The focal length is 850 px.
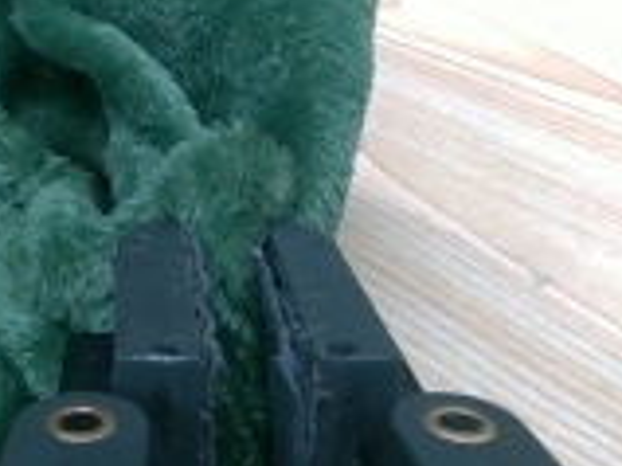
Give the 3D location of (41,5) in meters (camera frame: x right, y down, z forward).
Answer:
(-0.045, -0.038, 0.136)

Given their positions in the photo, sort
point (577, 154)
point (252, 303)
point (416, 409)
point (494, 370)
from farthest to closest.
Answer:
1. point (577, 154)
2. point (494, 370)
3. point (252, 303)
4. point (416, 409)

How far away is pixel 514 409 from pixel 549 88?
0.09 metres

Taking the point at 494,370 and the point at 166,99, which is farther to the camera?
the point at 494,370

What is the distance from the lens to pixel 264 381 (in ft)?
0.31

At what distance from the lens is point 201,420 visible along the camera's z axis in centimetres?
7.8

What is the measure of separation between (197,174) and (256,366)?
24mm

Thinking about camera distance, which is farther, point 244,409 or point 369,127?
point 369,127

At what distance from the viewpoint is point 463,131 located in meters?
0.23

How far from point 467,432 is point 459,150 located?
0.16m

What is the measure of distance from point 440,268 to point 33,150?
0.11 metres

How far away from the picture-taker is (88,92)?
0.450 ft

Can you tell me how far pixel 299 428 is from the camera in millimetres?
83

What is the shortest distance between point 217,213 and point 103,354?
2.4 cm

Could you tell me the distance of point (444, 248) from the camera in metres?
0.21

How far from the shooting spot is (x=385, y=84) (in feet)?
0.77

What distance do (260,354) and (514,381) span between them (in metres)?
0.11

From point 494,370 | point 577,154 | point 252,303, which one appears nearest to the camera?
point 252,303

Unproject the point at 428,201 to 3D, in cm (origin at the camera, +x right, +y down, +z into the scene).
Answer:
(2.7, -0.7, 21.4)

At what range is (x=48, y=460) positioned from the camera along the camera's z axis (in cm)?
6.3

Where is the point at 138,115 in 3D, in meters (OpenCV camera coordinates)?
(-0.024, -0.016, 0.115)

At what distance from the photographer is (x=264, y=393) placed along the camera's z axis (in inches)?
3.69
